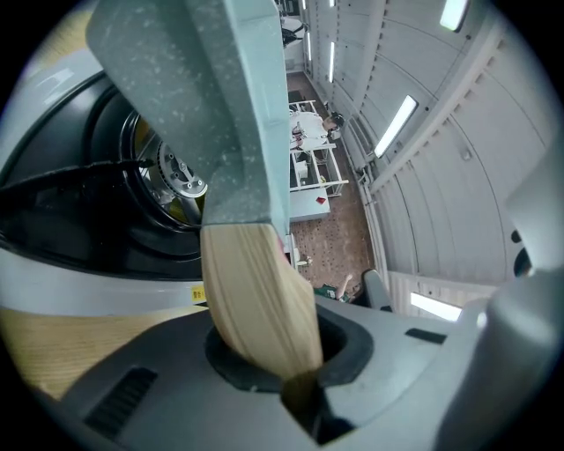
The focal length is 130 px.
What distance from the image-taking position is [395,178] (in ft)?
6.799

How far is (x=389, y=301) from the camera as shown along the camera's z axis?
0.469ft

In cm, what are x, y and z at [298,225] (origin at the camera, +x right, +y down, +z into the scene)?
(34.8, 1.5, 312.4)

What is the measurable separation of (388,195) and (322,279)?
2340 mm

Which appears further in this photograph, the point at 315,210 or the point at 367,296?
the point at 315,210

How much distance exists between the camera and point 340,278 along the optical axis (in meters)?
2.706

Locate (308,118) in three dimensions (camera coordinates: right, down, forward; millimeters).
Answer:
(322, -1366, 1410)

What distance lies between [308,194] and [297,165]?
75.8 centimetres

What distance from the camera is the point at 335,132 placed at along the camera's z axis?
280.8 centimetres

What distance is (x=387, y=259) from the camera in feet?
8.428

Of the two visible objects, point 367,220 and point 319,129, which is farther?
point 367,220

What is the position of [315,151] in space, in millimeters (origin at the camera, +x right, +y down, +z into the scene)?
(885, -2016, 3318)

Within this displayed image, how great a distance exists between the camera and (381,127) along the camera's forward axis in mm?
2023

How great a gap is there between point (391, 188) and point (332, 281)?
2.344 metres

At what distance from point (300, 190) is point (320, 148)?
1.182 metres

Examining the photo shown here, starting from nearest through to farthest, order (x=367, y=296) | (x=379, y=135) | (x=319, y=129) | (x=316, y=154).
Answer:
(x=367, y=296)
(x=319, y=129)
(x=379, y=135)
(x=316, y=154)

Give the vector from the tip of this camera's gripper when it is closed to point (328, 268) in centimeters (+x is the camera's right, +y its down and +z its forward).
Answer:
(98.6, 90.6, 268.9)

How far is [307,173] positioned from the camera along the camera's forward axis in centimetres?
289.6

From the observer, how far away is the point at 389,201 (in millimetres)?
2370

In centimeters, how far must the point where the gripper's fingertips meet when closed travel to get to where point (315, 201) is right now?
258.8

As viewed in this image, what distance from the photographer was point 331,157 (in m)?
2.699

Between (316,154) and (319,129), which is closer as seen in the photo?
(319,129)

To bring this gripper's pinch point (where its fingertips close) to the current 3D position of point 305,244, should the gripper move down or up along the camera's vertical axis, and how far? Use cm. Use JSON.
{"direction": "down", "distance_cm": 38.7}

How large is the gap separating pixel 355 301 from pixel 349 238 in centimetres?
305.9

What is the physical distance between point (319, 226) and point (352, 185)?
140.9 centimetres

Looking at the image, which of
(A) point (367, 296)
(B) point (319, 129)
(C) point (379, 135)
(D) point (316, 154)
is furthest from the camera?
(D) point (316, 154)
